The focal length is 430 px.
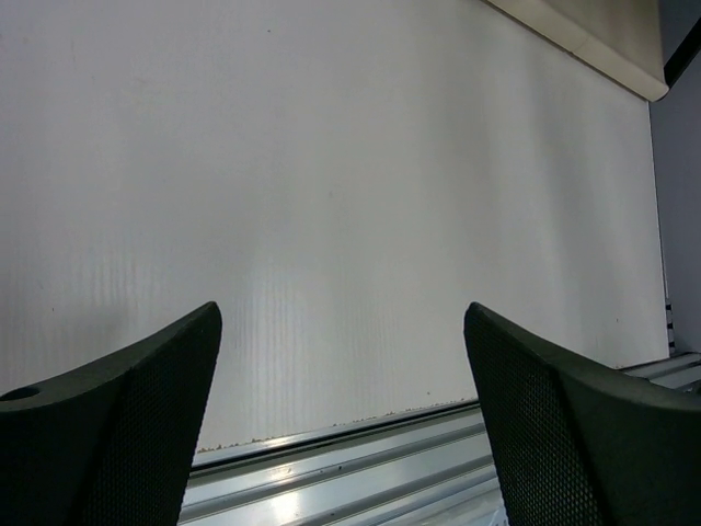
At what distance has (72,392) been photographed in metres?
0.077

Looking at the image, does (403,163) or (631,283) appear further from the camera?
(631,283)

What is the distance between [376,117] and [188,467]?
11.57 inches

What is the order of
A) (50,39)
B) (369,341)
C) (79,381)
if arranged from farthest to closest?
(369,341), (50,39), (79,381)

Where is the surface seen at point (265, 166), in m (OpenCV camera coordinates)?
(-0.058, -0.067, 0.288)

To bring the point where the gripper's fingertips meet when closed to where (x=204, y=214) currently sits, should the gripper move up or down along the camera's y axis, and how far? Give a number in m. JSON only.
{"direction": "up", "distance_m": 0.049}

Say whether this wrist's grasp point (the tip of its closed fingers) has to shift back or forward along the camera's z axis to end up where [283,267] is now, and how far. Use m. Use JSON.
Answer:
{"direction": "forward", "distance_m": 0.139}

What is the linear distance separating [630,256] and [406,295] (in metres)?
0.404

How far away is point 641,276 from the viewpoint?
1.934ft

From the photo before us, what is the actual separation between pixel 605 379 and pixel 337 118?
0.282m

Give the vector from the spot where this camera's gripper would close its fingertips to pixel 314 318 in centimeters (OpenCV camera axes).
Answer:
(-2.2, 1.8, 15.0)

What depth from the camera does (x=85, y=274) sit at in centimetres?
22.5

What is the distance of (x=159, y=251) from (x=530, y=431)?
217 millimetres

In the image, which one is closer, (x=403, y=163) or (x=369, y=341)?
(x=369, y=341)

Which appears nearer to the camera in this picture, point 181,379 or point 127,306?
point 181,379

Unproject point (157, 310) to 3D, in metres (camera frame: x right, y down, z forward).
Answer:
(-0.110, 0.026, 0.243)

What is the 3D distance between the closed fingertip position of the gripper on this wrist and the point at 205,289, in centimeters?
13.8

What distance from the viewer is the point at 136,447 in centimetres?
9.0

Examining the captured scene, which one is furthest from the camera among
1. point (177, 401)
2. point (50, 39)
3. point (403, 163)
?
point (403, 163)

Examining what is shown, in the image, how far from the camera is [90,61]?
0.235m

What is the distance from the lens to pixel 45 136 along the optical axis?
220 millimetres

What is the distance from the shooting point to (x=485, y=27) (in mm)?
440

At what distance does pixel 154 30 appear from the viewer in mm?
256

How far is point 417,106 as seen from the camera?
374 mm

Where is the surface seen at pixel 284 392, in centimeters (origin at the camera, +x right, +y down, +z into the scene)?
(-4.4, 8.3, 28.1)

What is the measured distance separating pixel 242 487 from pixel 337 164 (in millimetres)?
226

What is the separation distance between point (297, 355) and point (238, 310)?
0.051m
